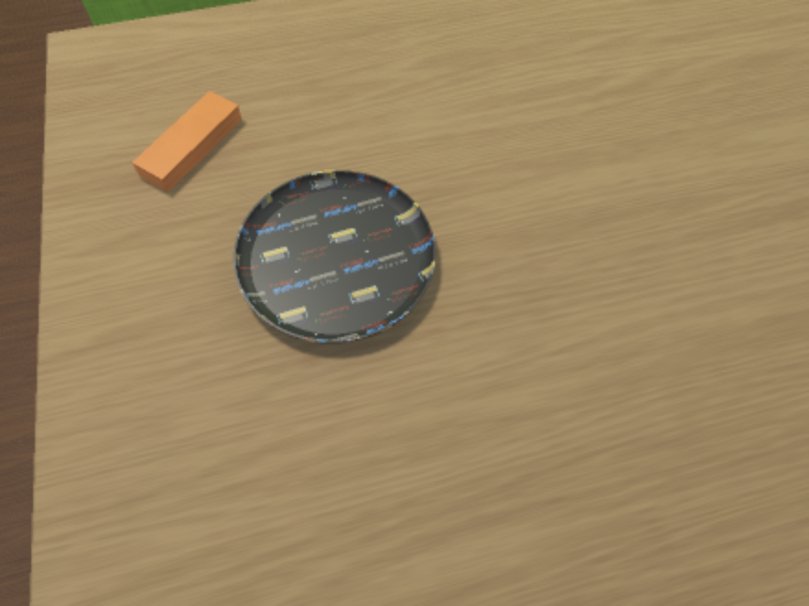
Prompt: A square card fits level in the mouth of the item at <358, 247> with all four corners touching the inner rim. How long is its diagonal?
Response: 13.8 cm

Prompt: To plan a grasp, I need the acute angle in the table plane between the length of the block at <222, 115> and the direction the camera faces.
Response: 27°

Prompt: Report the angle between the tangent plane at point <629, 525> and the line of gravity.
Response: 90°

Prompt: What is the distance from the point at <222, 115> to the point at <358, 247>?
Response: 16.2 cm

